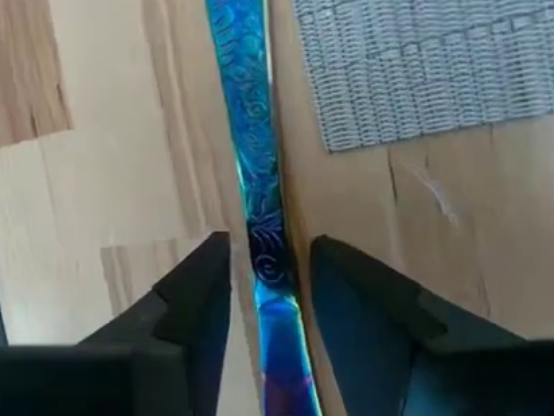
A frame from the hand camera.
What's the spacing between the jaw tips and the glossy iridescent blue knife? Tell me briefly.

Approximately 29 mm.

